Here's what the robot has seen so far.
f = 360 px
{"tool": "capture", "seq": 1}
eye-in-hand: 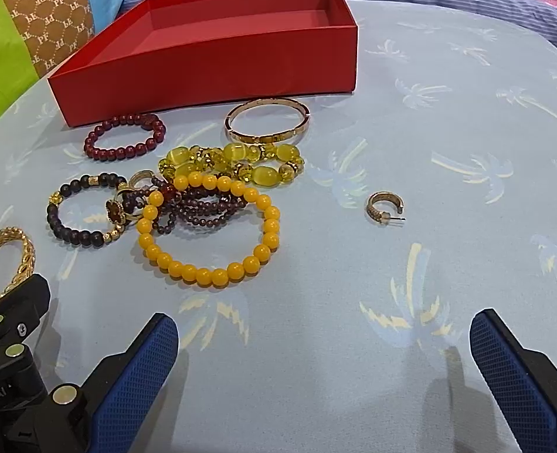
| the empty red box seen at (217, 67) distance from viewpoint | 23.0 cm |
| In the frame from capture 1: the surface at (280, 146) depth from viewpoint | 20.3 cm |
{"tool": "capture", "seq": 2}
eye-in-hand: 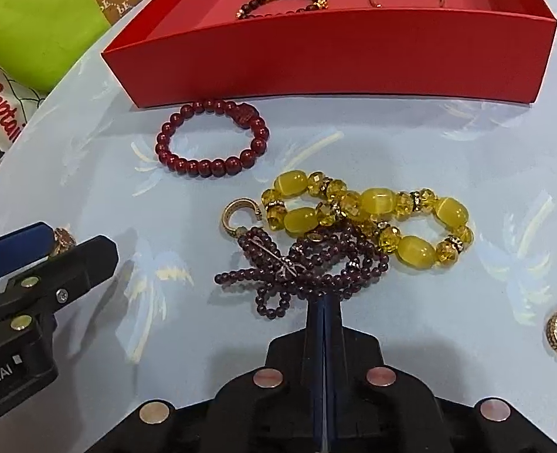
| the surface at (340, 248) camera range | 13.3 cm |
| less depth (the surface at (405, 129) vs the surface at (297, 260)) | the surface at (297, 260) |
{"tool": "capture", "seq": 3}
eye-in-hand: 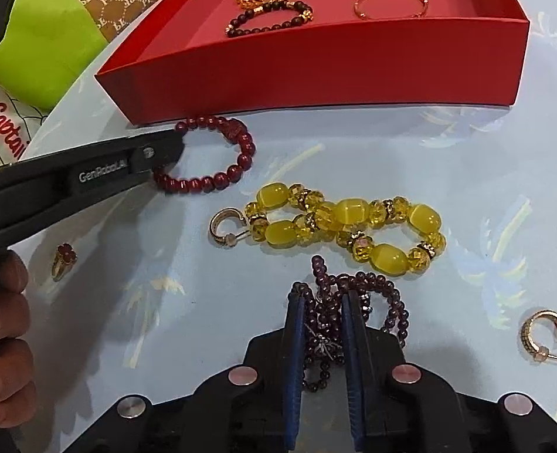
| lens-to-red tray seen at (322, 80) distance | 16.6 cm |
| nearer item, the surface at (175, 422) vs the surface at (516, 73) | the surface at (175, 422) |
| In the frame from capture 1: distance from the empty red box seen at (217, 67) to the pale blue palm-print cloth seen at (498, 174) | 19.2 cm |
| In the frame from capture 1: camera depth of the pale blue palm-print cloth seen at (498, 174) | 17.9 cm |
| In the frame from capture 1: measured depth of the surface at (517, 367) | 7.4 cm |
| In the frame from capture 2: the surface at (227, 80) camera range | 18.4 cm |
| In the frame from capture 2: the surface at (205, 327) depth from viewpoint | 13.8 cm |
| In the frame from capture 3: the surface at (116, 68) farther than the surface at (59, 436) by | 4.5 cm |
